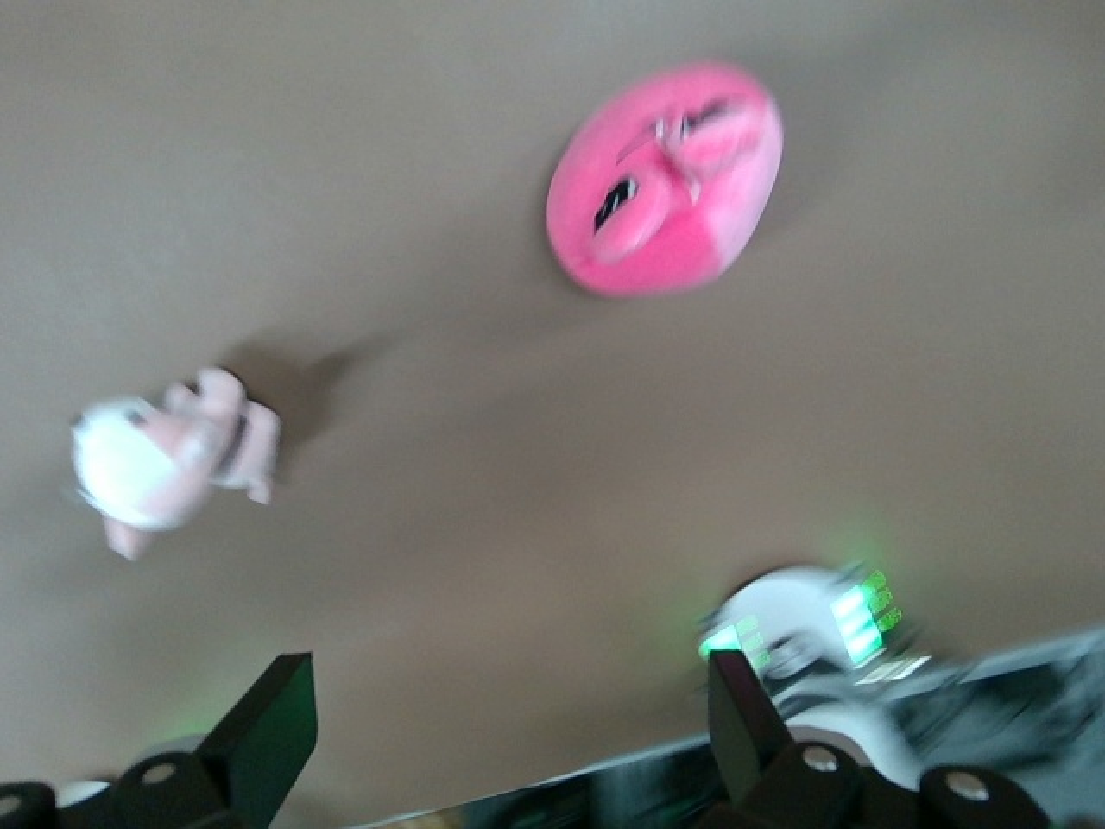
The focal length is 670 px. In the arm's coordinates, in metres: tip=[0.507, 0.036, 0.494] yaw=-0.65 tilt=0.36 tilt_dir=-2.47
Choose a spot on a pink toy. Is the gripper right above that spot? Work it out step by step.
Pink toy: pixel (662, 182)
Spot straight below the gripper: (583, 265)
Offset right in the image ≈ 0.051 m
Offset up in the image ≈ 0.072 m
Image right, in the arm's axes = (cos(yaw), sin(yaw)) = (cos(-0.65), sin(-0.65)) = (0.796, -0.605)
Image up, in the arm's axes = (-sin(yaw), cos(yaw)) = (0.605, 0.796)
Move = offset right × image right + offset up × image up = 0.051 × (0.796, -0.605) + 0.072 × (0.605, 0.796) = (0.084, 0.026) m
Target = tip + move = (0.507, 0.036) + (0.084, 0.026) = (0.591, 0.062) m
Length of the move = √(0.084² + 0.026²) = 0.088 m
Lined up (within 0.02 m)? 0.088 ≥ 0.02, so no
